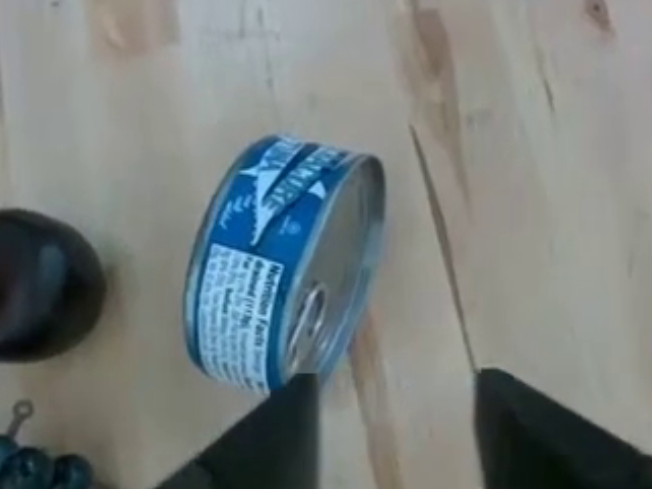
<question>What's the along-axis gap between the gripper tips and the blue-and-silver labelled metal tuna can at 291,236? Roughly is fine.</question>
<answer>3 inches</answer>
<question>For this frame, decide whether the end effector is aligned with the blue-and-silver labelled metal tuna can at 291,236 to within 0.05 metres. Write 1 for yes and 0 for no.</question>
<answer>1</answer>
